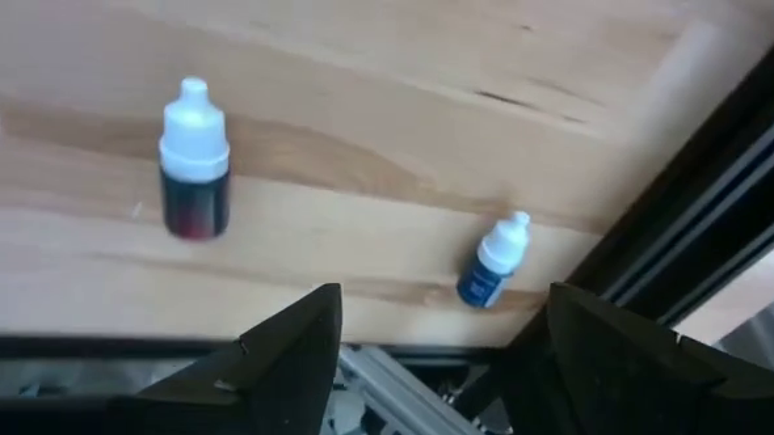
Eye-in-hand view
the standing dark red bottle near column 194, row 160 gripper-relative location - 70 mm to the left; 34 mm up; 18 mm forward.
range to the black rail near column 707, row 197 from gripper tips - 129 mm.
